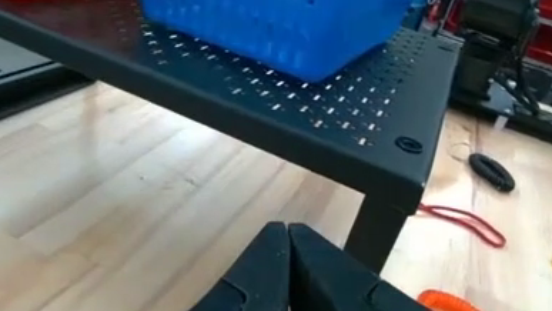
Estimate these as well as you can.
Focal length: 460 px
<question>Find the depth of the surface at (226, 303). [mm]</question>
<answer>About 66 mm from the camera.</answer>
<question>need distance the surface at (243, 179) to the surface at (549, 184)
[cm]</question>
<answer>I'd say 34.5 cm.</answer>
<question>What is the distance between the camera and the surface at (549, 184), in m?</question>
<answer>Roughly 0.506 m.</answer>
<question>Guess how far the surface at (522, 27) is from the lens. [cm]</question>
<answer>That's 58.2 cm.</answer>
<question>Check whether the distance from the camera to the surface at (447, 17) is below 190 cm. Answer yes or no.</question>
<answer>No.</answer>
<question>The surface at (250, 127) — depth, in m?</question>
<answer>The surface at (250, 127) sits about 0.156 m away.</answer>
